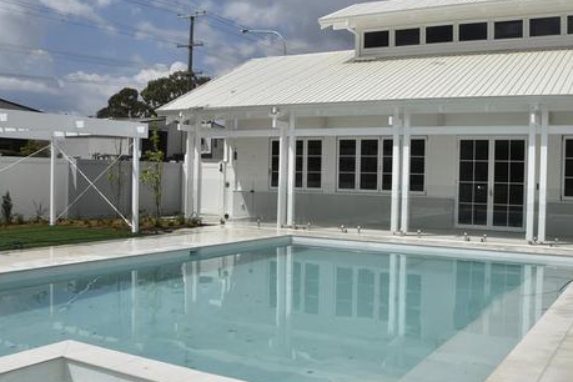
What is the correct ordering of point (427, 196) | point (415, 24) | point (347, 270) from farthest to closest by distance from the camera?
1. point (415, 24)
2. point (427, 196)
3. point (347, 270)

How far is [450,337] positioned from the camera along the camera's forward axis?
24.9 ft

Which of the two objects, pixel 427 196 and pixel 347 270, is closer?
pixel 347 270

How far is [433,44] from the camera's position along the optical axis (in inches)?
736

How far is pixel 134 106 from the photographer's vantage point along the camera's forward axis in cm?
5651

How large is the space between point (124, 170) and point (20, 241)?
20.2 ft

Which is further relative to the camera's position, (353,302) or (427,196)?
(427,196)

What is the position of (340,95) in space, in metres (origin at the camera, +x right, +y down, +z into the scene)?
(1.28, -2.27, 15.76)

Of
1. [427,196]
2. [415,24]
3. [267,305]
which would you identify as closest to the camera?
[267,305]

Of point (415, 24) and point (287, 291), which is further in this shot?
point (415, 24)

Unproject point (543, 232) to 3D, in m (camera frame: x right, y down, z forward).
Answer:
(5.31, 0.87, 13.58)

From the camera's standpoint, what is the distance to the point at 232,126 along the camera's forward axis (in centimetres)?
1922

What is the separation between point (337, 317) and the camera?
8643 millimetres

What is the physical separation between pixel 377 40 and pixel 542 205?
807cm

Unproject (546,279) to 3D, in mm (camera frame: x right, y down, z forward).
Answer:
(4352, 1476, 11018)

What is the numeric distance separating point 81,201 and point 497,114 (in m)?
11.1

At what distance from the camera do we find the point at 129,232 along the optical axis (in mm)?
15085

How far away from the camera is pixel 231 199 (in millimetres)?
19113

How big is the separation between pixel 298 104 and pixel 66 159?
20.8ft

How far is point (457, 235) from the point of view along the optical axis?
15.2 meters

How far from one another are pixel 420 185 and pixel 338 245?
3.64m

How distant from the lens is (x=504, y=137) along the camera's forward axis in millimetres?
15783

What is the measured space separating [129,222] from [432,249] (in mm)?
7508
